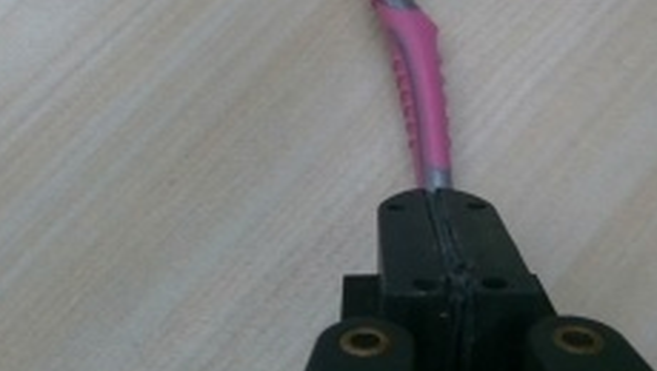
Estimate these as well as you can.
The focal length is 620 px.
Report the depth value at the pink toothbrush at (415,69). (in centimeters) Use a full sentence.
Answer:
The pink toothbrush at (415,69) is at a depth of 13.4 centimeters.
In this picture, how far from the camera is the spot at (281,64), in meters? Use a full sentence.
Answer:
The estimated depth of the spot at (281,64) from the camera is 0.147 meters.
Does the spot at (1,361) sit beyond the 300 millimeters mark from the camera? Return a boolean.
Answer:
False
